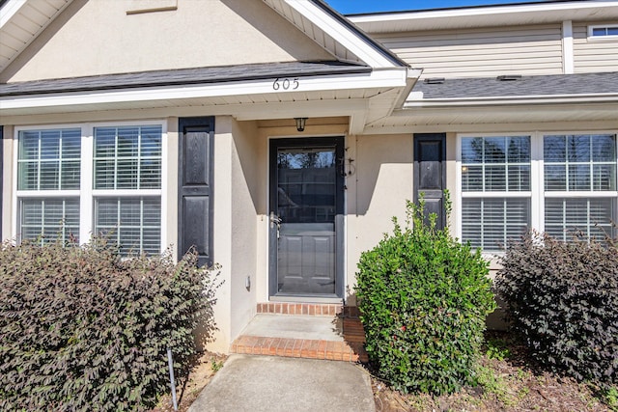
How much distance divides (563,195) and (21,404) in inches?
249

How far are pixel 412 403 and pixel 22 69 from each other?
20.2 feet

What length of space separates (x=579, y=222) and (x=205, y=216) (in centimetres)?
490

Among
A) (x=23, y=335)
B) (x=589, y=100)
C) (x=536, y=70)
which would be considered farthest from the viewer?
(x=536, y=70)

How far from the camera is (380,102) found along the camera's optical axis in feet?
11.0

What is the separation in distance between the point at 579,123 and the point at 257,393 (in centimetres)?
508

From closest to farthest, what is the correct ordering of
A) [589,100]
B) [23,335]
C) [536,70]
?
[23,335] → [589,100] → [536,70]

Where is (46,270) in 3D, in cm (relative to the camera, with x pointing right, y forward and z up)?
(-242, 274, -60)

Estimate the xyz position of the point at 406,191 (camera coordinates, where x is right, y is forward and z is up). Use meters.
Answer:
(1.39, 4.26, 0.21)

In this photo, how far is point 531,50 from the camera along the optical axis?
4.75m

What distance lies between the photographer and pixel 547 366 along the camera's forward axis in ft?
10.2

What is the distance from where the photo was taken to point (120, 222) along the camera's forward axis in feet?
12.5

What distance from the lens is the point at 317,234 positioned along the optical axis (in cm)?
456

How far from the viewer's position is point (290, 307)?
14.4 feet

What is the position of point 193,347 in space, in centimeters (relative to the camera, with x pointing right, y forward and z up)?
(-127, 326, -156)

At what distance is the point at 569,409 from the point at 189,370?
12.0ft

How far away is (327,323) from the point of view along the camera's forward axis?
13.4 ft

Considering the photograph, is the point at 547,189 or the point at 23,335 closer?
the point at 23,335

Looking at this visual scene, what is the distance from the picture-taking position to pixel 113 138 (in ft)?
12.6

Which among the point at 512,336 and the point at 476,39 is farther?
the point at 476,39

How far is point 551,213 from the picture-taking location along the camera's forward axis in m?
4.02

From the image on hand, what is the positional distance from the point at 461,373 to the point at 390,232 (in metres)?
1.95

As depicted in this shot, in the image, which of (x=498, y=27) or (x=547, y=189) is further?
(x=498, y=27)
